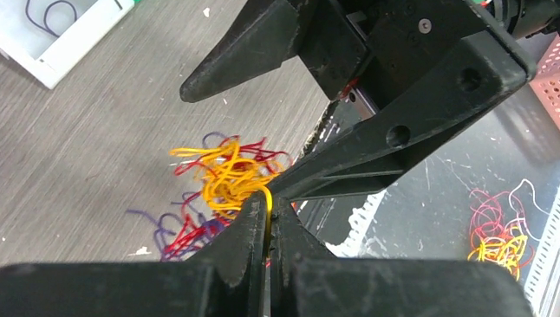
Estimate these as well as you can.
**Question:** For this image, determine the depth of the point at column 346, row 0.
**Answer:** 19.1 cm.

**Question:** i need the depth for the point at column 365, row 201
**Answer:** 51.4 cm.

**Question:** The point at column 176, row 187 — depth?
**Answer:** 41.6 cm.

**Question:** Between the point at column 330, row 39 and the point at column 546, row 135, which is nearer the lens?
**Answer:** The point at column 330, row 39.

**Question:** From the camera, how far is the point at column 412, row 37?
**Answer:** 15.4 cm.

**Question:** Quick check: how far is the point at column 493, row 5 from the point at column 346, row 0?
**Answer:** 6.8 cm.

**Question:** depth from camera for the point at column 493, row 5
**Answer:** 17.4 cm.

